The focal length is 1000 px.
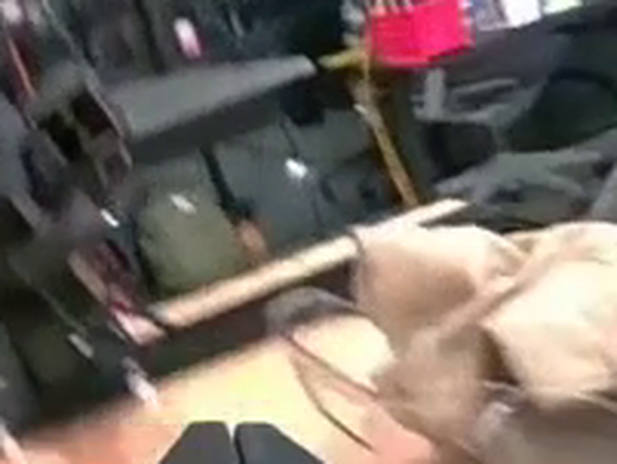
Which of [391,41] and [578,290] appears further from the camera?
[391,41]

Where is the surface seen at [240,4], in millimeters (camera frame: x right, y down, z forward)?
(-279, -885, 3950)

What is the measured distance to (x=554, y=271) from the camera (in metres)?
0.406

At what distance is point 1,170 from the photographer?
0.538 metres

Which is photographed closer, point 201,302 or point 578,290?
point 578,290

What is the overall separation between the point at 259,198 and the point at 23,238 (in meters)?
3.310

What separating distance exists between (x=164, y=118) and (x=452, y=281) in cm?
80.6

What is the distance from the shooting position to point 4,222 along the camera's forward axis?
570mm

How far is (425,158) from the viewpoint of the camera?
2.879 m

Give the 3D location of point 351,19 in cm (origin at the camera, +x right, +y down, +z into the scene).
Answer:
(12.5, -69.8, 340.5)

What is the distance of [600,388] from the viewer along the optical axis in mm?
368

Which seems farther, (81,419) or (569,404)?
(81,419)

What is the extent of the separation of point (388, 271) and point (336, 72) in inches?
101.75

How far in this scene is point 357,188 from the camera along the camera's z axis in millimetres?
4008

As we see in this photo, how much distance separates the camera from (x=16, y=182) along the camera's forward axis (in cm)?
57.1

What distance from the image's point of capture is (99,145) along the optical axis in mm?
604

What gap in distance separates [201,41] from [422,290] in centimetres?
358.3
